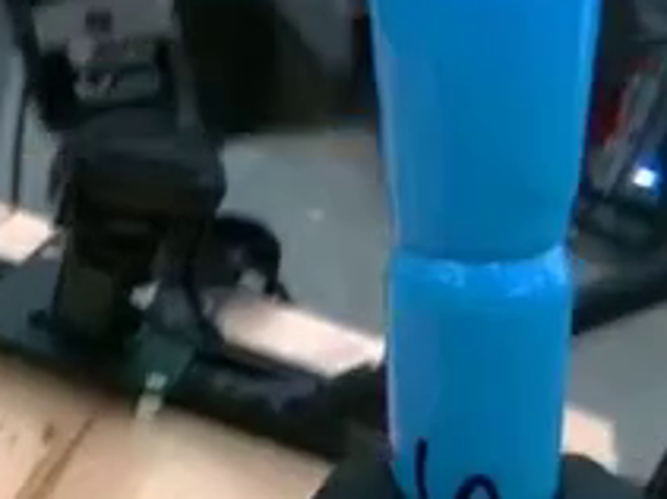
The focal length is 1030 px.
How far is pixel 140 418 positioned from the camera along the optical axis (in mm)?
584

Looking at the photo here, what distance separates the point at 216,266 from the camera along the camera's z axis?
0.733m

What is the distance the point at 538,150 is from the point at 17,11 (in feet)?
0.653

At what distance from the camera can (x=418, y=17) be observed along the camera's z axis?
77 mm

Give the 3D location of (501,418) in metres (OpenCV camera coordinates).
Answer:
(0.014, 0.014, 0.085)

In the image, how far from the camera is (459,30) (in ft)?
0.249

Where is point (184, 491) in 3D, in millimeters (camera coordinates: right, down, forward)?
(-78, 128, 536)

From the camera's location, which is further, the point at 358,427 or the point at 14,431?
the point at 358,427

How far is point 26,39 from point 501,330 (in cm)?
19.8

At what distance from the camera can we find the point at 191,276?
27.34 inches

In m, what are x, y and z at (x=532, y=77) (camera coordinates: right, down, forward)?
(0.015, -0.013, 0.077)

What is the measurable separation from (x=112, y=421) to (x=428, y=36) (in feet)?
1.723

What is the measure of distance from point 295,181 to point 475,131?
142.11 inches

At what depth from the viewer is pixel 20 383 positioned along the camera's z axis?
1.891ft

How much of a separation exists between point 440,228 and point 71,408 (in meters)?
0.519

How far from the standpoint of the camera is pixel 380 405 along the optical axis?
59.7 centimetres

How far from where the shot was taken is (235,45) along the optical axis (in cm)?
21.6

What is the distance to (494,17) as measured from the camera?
7.5 cm

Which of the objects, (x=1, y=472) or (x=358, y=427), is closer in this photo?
(x=1, y=472)
